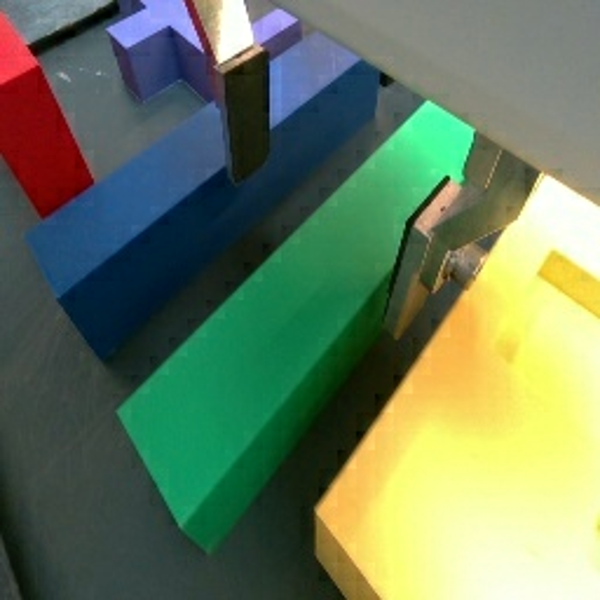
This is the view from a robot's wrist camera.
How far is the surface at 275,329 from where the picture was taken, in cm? 12.9
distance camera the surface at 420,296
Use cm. 12.3
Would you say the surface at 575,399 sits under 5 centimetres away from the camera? No.
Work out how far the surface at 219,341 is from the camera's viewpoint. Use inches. 5.0
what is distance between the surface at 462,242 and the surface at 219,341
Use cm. 8.0
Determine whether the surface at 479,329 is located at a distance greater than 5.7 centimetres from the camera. Yes.
